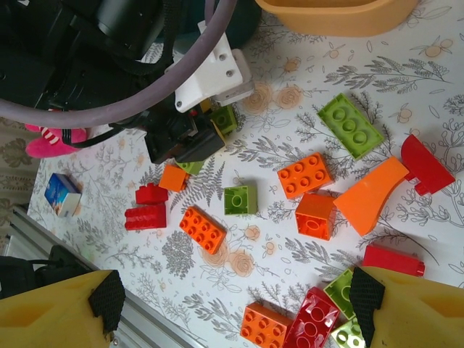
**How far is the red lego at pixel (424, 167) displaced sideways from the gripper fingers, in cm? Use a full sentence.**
Measured sideways from the fingers, the position of the red lego at pixel (424, 167) is 15.0 cm right.

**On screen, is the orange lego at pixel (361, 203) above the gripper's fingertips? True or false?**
True.

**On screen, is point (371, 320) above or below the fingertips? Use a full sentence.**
Point (371, 320) appears below the fingertips in the image.

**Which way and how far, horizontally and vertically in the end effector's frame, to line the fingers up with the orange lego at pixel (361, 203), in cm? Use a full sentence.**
The in-plane displacement from the gripper axis to the orange lego at pixel (361, 203) amounts to 10.9 cm right and 5.4 cm down.

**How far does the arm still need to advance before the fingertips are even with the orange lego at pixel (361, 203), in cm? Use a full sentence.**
The remaining forward travel before the fingers are even with the orange lego at pixel (361, 203) is 13.8 cm.

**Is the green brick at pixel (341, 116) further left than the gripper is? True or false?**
false

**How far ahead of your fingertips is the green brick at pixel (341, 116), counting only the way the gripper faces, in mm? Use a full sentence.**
In the gripper's forward direction, the gap from the tips to the green brick at pixel (341, 116) measures 211 mm.

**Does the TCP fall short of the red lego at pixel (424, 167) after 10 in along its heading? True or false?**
false

